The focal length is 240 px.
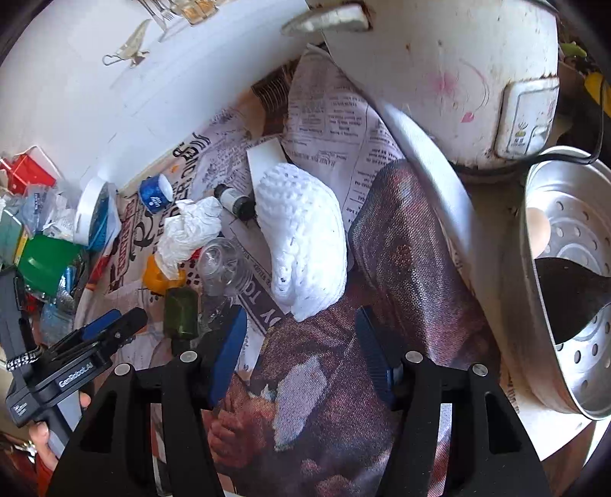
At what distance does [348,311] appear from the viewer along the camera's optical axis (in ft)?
0.599

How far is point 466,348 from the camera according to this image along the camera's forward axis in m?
0.121

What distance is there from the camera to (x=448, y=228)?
0.456 ft

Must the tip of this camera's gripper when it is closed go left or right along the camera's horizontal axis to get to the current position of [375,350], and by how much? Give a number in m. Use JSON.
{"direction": "right", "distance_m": 0.029}

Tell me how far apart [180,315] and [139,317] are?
0.053 meters

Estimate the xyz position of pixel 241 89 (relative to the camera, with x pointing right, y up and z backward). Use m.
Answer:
(-0.101, 0.290, -0.338)

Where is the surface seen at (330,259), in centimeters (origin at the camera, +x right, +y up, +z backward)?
(2.0, -0.4, -14.5)

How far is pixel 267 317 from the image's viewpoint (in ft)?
0.684

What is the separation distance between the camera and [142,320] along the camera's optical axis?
16.4cm

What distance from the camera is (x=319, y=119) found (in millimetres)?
192

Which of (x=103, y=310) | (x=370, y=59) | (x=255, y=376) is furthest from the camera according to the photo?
(x=103, y=310)

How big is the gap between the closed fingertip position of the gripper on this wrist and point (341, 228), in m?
0.062

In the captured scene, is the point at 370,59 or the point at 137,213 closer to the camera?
the point at 370,59

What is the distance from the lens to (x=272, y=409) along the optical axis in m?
0.167

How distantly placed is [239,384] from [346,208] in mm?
180

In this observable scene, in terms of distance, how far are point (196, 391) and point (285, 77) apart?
426 mm

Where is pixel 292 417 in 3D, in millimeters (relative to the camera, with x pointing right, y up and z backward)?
(-5, -134, -158)

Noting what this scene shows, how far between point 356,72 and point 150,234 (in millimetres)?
409

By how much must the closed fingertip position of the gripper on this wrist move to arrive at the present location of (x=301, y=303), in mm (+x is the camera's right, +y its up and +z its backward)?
(1, 3, -22)

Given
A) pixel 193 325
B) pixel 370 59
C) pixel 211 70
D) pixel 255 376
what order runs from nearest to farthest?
pixel 370 59 → pixel 255 376 → pixel 193 325 → pixel 211 70

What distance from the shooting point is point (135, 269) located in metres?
0.351

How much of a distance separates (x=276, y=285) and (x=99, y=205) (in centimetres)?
56.5

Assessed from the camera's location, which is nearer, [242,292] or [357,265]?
[357,265]

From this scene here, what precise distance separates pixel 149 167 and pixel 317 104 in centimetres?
46.1

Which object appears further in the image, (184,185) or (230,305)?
(184,185)

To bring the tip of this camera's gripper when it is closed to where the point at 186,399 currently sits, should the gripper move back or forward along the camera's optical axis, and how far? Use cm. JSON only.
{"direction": "back", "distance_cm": 7.4}

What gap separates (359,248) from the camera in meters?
0.162
